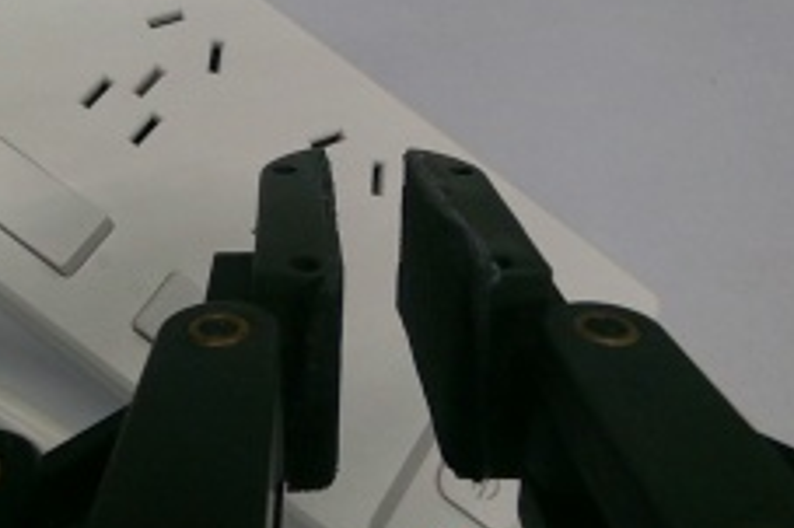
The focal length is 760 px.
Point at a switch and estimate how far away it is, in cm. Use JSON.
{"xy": [29, 204], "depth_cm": 14.5}
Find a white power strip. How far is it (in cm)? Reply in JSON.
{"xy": [47, 106], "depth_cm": 15.4}
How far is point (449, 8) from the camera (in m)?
0.21
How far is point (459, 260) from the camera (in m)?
0.08
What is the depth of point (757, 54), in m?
0.23
